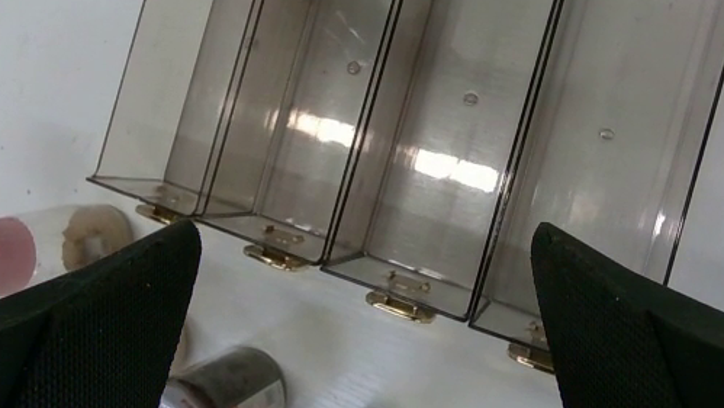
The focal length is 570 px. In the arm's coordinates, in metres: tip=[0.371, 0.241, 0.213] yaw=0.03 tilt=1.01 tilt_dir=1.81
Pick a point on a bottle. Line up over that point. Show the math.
Bottle: at (222, 407)
Where the gripper would land: (484, 225)
Error right in the image ≈ -0.130 m
Error up in the image ≈ -0.097 m
Image right, in the arm's axes = (cos(yaw), sin(yaw)) = (cos(0.03), sin(0.03)) = (1.000, 0.030)
Image up, in the arm's axes = (-sin(yaw), cos(yaw)) = (-0.030, 1.000)
Move = error right × image right + error up × image up = -0.130 × (1.000, 0.030) + (-0.097) × (-0.030, 1.000) = (-0.127, -0.101) m
New position = tip + move = (0.371, 0.241) + (-0.127, -0.101) = (0.244, 0.140) m
Length of the move = √((-0.127)² + (-0.101)²) = 0.162 m
Already lined up (within 0.02 m)? 0.162 ≥ 0.02, so no
